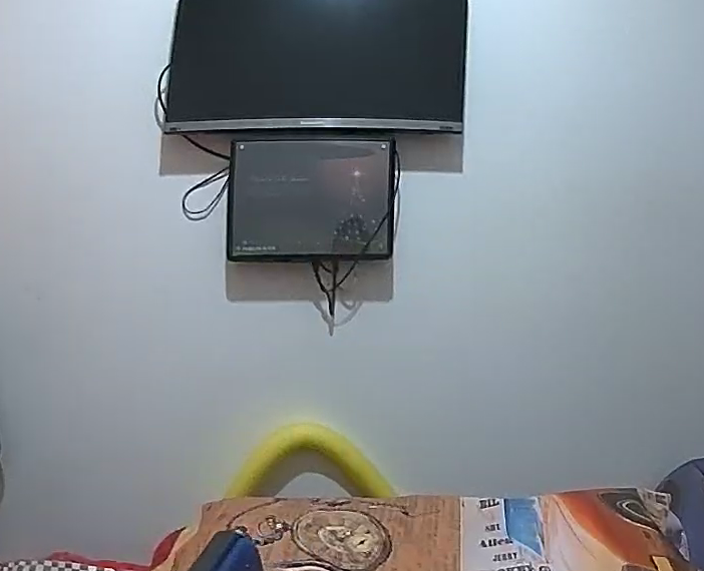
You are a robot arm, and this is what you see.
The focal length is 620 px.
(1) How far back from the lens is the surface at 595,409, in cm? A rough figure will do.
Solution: 158 cm
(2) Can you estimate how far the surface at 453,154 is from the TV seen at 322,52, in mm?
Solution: 422 mm
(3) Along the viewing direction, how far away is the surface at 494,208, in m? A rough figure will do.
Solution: 1.54 m
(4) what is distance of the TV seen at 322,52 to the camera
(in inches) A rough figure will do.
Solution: 56 in
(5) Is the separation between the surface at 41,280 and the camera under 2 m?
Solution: yes
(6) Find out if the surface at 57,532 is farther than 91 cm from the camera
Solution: yes
